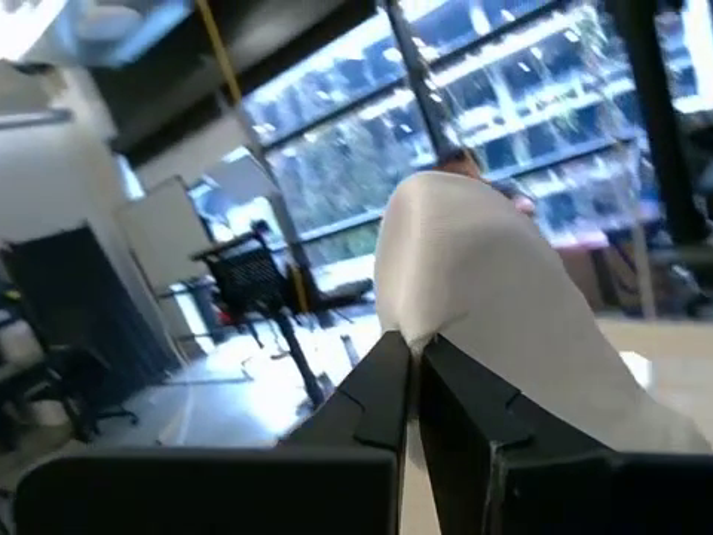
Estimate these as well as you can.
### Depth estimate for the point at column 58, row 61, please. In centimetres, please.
It's roughly 349 cm from the lens.

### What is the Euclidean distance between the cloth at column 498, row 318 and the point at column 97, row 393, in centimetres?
448 cm

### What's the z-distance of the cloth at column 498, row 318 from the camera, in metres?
It's roughly 0.13 m from the lens.

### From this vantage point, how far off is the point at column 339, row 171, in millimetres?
I'd estimate 3596 mm.

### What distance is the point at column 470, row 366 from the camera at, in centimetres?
Looks like 8 cm.

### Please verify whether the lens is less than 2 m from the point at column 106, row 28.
no

